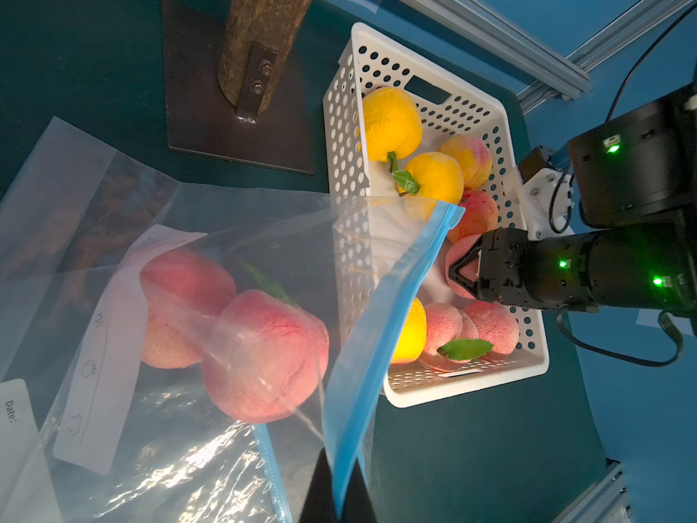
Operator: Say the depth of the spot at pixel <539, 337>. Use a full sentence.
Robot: The spot at pixel <539, 337> has a depth from the camera of 36 centimetres.
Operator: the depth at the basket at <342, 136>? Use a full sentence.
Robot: Judging by eye, the basket at <342, 136> is 30 centimetres from the camera.
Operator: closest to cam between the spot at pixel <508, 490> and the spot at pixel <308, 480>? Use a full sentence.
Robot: Depth-wise, of the spot at pixel <508, 490> and the spot at pixel <308, 480>, the nearer is the spot at pixel <308, 480>.
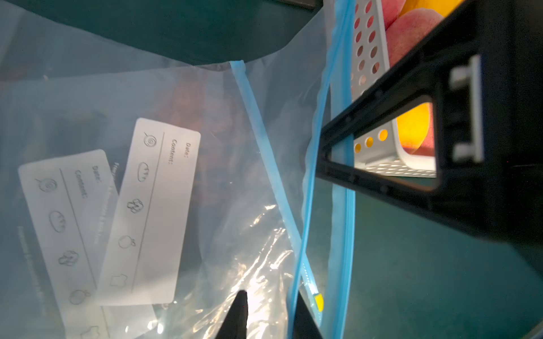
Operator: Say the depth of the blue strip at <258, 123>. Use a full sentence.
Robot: The blue strip at <258, 123> has a depth from the camera of 19 centimetres.
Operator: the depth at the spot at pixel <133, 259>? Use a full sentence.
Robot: Judging by eye, the spot at pixel <133, 259> is 15 centimetres from the camera.
